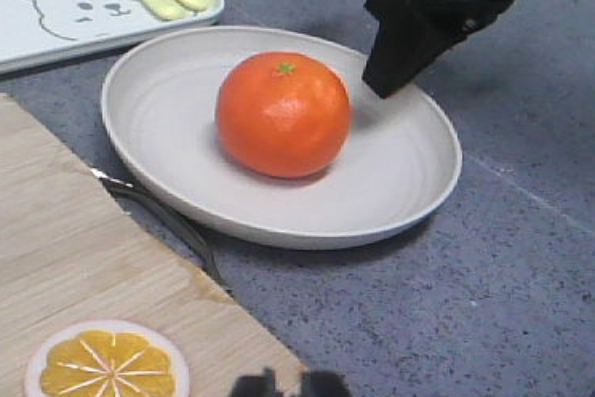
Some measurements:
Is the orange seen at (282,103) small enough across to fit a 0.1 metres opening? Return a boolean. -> True
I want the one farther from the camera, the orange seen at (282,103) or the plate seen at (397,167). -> The plate.
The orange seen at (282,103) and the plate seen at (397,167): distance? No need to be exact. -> About 0.10 metres.
